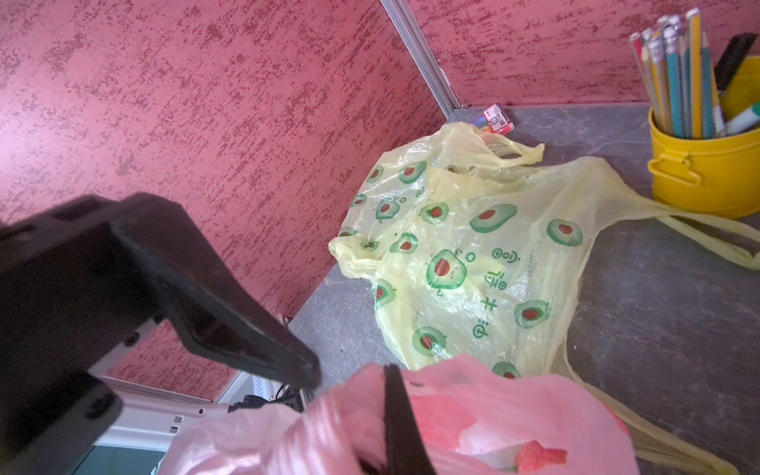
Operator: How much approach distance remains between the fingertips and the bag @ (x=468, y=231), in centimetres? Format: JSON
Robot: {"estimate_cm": 30.9}
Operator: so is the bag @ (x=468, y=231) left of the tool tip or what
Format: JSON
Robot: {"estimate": false}
